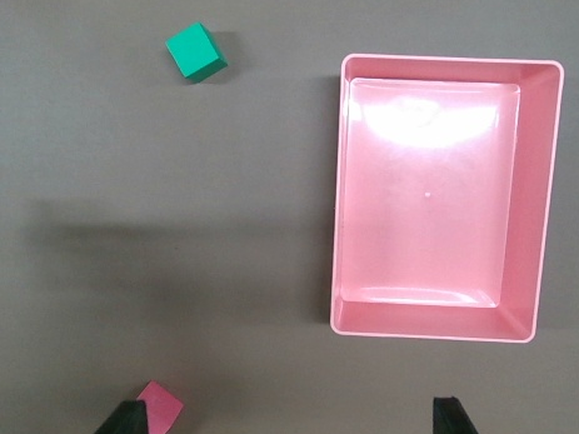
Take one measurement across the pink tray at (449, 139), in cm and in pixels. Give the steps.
Actual span ≈ 32.7 cm
Edges: (441, 337), (453, 58)
Span in pixels = √((453 - 441)² + (337 - 58)²) = 279 px
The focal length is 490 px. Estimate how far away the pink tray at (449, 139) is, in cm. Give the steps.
Distance = focal length · actual span / span in pixels = 490 · 32.7 / 279 = 57.4 cm
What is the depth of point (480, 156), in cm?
63.2
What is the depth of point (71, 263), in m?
0.68
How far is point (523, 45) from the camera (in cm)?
60.8
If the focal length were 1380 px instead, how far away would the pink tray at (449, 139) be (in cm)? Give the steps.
Distance = focal length · actual span / span in pixels = 1380 · 32.7 / 279 = 161.7 cm
